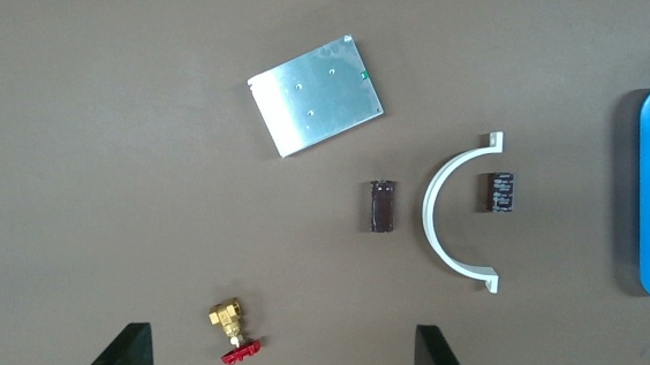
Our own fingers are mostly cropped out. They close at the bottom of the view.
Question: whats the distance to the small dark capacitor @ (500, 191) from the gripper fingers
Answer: 44.4 centimeters

